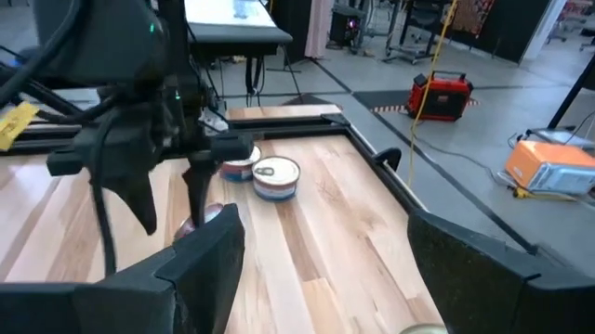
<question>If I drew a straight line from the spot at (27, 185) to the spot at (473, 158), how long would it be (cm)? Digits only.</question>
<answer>265.0</answer>
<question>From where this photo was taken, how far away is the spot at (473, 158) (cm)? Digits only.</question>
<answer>239.9</answer>
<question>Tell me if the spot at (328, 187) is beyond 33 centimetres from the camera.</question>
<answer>yes</answer>
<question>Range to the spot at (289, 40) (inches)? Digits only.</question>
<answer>37.7</answer>
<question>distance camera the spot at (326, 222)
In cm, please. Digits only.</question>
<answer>49.1</answer>
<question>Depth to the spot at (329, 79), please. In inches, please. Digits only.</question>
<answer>139.0</answer>
